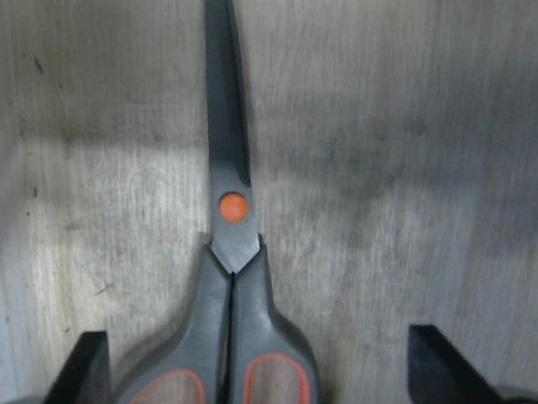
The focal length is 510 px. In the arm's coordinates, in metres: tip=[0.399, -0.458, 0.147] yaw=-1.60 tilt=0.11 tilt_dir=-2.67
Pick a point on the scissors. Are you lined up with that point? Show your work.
Scissors: at (230, 219)
Going straight down, the gripper lands at: (246, 307)
Offset right in the image ≈ -0.005 m
Offset up in the image ≈ 0.032 m
Image right, in the arm's axes = (cos(yaw), sin(yaw)) = (cos(-1.60), sin(-1.60)) = (-0.029, -1.000)
Image up, in the arm's axes = (-sin(yaw), cos(yaw)) = (1.000, -0.029)
Move = offset right * image right + offset up * image up = -0.005 * (-0.029, -1.000) + 0.032 * (1.000, -0.029) = (0.032, 0.004) m
New position = tip + move = (0.399, -0.458) + (0.032, 0.004) = (0.431, -0.454) m
Distance to move = sqrt(0.032^2 + 0.004^2) = 0.032 m
Lined up (within 0.02 m)? 0.032 >= 0.02, so no
